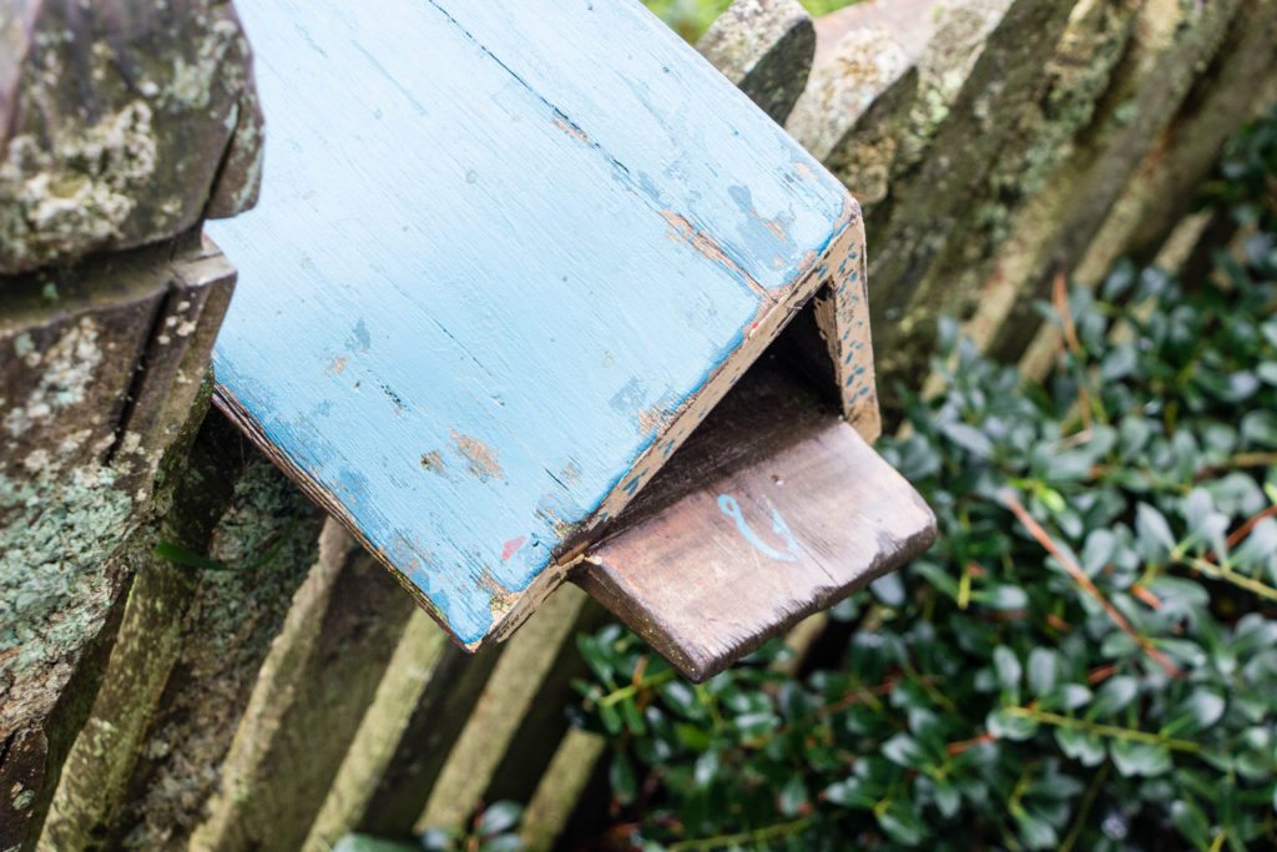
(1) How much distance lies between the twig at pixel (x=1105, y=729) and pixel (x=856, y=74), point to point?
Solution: 35.8 cm
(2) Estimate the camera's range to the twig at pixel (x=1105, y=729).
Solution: 94.6 cm
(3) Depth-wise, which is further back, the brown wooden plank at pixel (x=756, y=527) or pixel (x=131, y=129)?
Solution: the brown wooden plank at pixel (x=756, y=527)
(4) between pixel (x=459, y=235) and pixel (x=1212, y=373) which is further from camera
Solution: pixel (x=1212, y=373)
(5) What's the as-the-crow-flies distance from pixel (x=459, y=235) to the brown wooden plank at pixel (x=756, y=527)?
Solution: 15.3 cm
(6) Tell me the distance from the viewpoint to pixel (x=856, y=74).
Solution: 82.8 cm
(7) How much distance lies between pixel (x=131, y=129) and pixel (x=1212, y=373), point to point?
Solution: 72.0 cm
